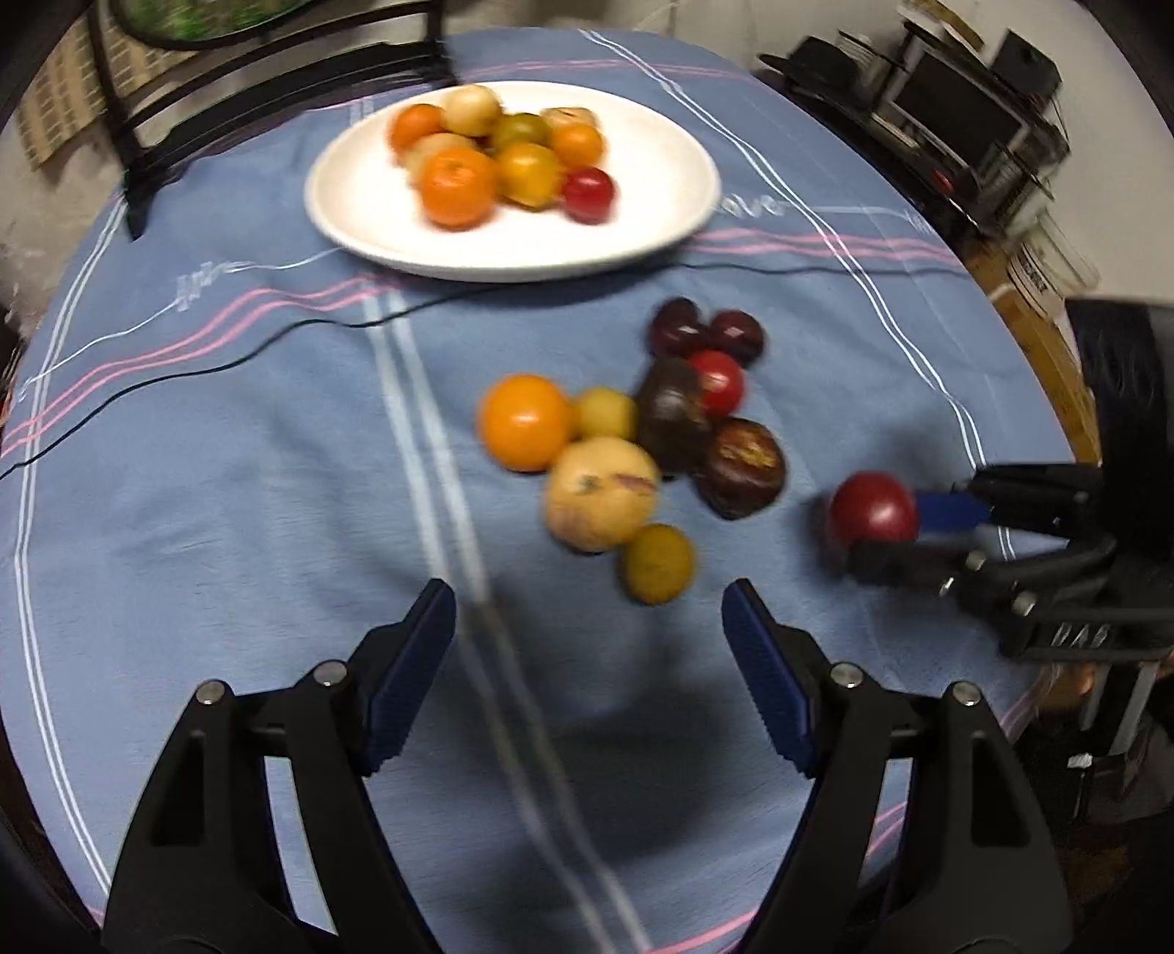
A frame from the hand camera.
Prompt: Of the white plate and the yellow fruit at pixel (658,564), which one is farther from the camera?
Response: The more distant is the white plate.

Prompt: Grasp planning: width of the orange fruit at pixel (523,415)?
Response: Close to 1.4 inches.

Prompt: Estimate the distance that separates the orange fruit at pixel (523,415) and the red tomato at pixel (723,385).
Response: Around 3.3 inches, point to point.

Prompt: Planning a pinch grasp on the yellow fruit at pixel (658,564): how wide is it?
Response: That'd be about 1.0 inches.

